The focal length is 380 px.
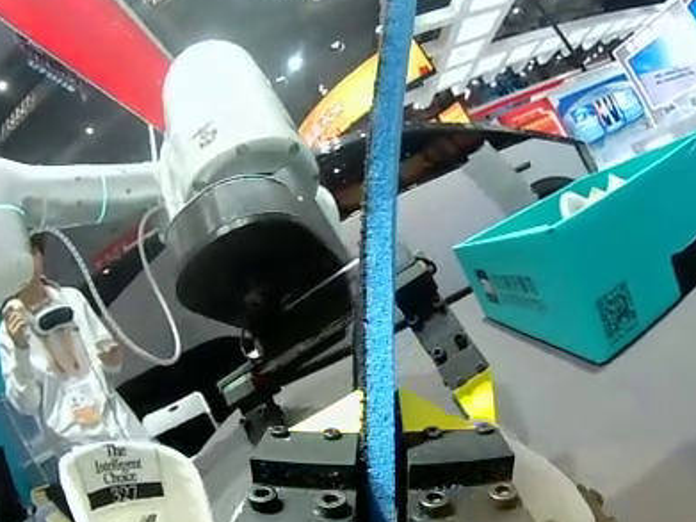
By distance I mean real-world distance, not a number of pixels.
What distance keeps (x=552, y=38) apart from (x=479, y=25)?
1.60m

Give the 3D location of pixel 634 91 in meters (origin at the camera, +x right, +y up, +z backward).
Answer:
(5.166, 3.122, -4.904)

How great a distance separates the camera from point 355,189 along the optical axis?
8.960ft

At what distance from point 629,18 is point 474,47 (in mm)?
3666

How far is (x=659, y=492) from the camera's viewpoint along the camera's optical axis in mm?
120

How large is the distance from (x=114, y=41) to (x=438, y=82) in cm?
563.6

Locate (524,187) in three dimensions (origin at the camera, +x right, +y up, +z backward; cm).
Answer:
(35.2, 14.7, -69.0)

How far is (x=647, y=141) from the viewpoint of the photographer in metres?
4.57

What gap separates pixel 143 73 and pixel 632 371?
617.5cm

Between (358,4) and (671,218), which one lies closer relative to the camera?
(671,218)

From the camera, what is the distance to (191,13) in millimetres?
4187

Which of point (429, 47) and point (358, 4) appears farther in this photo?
point (429, 47)

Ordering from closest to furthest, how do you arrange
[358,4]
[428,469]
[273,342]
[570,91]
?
[428,469], [273,342], [358,4], [570,91]

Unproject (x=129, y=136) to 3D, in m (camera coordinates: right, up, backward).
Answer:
(-3.753, 2.066, -5.380)

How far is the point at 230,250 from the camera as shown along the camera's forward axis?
14.2 cm

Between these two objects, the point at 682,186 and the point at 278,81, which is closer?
the point at 682,186

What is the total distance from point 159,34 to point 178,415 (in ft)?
16.60

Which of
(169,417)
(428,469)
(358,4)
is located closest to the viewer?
(428,469)

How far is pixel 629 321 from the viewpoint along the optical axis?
0.28m

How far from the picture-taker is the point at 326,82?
6.25 metres

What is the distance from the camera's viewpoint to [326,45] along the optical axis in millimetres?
5668

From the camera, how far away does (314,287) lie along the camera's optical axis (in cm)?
19.2

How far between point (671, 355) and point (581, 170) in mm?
2922
